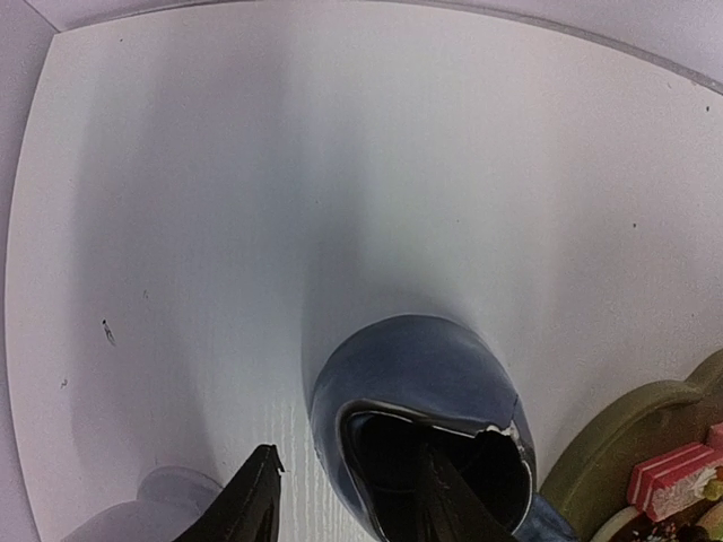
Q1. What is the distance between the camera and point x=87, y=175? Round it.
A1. Point x=87, y=175 sits about 18 centimetres away.

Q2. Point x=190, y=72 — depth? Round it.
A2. Close to 18 centimetres.

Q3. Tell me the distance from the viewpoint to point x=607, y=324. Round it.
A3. Its depth is about 18 centimetres.

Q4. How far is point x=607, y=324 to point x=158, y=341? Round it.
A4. They're about 24 centimetres apart.

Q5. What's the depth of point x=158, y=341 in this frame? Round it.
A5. The depth is 18 centimetres.

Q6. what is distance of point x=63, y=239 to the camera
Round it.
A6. Somewhere near 18 centimetres.

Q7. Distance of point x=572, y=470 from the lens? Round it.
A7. It's roughly 16 centimetres from the lens.

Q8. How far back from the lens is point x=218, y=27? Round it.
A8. Estimated at 19 centimetres.

